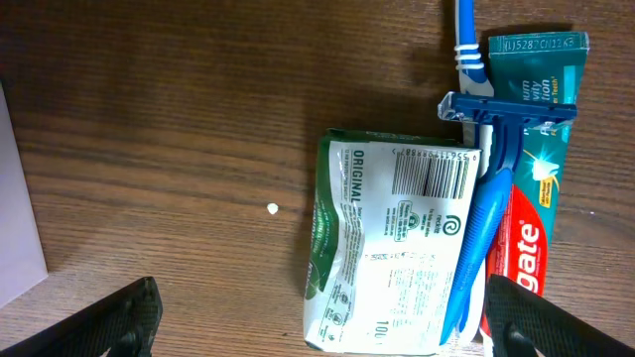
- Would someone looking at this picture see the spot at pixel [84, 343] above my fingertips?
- No.
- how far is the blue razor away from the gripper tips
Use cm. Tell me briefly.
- 8.8cm.
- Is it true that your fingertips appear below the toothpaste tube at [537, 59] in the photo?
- Yes.
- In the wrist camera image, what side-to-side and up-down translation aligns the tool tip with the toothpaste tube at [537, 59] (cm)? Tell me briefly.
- 8.2cm to the right and 6.2cm up, then it's aligned.
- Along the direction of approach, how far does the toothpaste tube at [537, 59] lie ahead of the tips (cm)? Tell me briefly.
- Something like 5.5cm.
